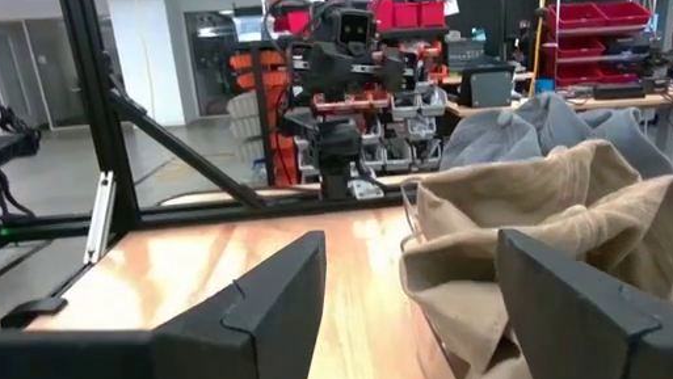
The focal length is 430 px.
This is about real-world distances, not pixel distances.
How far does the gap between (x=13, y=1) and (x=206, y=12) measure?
2181mm

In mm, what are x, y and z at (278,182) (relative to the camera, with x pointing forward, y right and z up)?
(2945, -389, 48)

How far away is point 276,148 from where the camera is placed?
286.9cm

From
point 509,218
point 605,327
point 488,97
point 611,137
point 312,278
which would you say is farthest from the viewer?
point 488,97

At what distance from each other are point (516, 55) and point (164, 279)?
16.122ft

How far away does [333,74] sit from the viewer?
0.540 metres

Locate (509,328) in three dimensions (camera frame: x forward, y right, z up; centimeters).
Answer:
(18.9, 7.9, -6.3)

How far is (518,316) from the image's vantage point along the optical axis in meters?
0.091

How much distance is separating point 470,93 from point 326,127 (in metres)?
1.804

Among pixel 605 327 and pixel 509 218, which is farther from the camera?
pixel 509 218

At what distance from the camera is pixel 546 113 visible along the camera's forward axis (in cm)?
41.2

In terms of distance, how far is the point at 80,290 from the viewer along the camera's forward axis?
57.2cm

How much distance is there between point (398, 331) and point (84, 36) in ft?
2.037

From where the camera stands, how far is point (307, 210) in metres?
0.756

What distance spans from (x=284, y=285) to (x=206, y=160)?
69.4cm

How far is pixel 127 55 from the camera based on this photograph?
18.976 ft

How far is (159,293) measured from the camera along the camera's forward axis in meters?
0.548

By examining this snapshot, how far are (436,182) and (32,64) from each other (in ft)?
21.648

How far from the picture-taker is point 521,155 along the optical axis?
407 millimetres

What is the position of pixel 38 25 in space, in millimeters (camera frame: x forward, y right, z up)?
(5348, -3645, 2019)

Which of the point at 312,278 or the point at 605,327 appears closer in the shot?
the point at 605,327

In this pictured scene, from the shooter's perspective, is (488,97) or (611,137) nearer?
(611,137)

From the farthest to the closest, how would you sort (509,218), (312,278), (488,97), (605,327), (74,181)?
(74,181) → (488,97) → (509,218) → (312,278) → (605,327)
